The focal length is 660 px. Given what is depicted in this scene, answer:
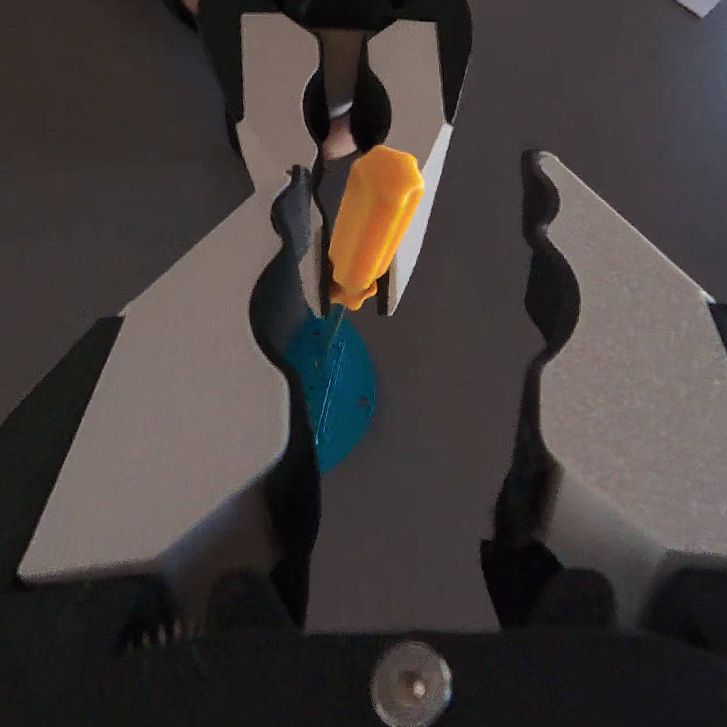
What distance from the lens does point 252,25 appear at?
200mm

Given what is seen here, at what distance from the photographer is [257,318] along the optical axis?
0.10 m

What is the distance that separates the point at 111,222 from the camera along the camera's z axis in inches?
11.41

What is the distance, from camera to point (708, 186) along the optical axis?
0.38 meters

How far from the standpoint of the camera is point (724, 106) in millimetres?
406

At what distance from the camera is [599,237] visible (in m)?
0.10
